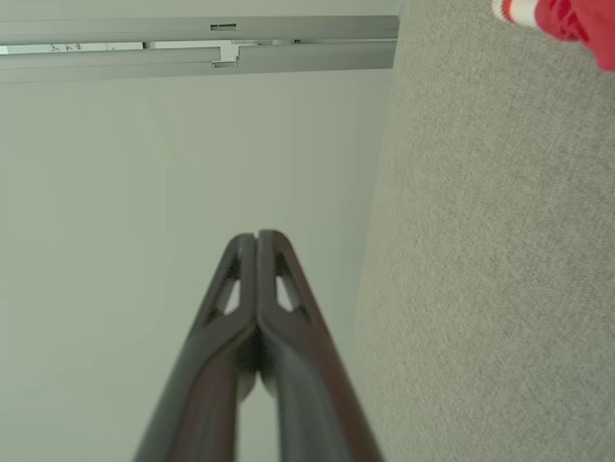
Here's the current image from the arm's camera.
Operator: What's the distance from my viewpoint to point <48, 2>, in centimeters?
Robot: It's about 54.6 centimeters away.
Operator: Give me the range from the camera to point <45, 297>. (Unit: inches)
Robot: 29.9 inches.
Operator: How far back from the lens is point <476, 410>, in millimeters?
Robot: The camera is 268 millimeters from point <476, 410>.
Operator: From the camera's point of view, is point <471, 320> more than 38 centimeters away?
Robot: No
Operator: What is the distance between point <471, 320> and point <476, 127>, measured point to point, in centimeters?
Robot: About 9.3 centimeters.
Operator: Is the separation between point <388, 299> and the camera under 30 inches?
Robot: Yes
